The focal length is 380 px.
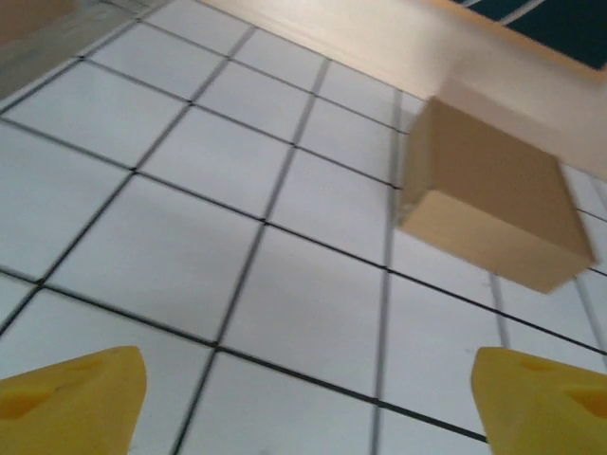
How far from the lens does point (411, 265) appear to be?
0.298 m

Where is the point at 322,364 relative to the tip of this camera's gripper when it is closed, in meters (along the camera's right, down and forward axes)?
(0.011, 0.046, 0.129)

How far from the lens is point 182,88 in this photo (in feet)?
1.130

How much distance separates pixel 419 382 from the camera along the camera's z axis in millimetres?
236

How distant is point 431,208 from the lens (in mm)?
296

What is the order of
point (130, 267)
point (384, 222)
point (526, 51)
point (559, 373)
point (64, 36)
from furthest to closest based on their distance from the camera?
point (526, 51) > point (64, 36) > point (384, 222) > point (130, 267) > point (559, 373)

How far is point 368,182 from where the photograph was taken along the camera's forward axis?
0.346 meters

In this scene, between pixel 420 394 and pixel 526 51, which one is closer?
pixel 420 394

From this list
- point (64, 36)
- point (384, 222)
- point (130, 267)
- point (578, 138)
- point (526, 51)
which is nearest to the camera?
point (130, 267)

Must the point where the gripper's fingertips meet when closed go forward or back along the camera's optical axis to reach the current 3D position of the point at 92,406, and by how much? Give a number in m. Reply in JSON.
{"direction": "back", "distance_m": 0.021}

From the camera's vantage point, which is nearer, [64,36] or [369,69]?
[64,36]

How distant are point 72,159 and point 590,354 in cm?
42.1

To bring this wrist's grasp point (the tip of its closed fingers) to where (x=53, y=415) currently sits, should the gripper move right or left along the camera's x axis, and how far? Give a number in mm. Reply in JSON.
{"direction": "left", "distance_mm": 43}

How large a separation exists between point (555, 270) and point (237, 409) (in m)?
0.274

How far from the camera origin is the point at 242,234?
26.4 cm

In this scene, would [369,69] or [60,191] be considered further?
[369,69]

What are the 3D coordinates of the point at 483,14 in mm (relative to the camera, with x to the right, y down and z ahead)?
(201, -238, 410)

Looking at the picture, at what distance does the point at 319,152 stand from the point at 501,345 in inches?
8.62

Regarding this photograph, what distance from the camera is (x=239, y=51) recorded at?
419 mm

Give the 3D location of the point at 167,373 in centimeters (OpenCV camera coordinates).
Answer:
(-6.9, 7.4, 19.3)

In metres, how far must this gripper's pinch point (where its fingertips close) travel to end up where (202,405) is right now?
0.121

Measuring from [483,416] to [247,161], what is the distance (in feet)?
0.850

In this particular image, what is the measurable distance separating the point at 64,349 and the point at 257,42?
0.391 meters

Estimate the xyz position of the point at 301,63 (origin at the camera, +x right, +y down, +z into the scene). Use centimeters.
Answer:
(-0.1, -19.8, 44.7)

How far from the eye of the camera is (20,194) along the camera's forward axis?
0.228 metres

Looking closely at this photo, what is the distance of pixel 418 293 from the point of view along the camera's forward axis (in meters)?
0.282

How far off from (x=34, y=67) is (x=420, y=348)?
14.62 inches
